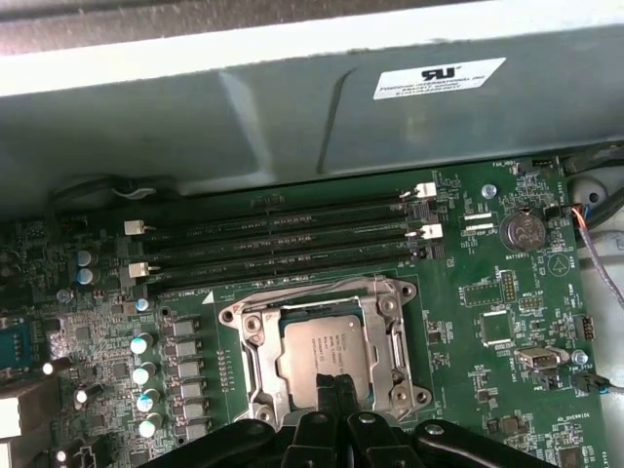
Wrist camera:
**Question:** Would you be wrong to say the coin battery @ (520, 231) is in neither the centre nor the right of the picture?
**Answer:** Yes

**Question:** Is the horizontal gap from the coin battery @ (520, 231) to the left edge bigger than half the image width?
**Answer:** Yes

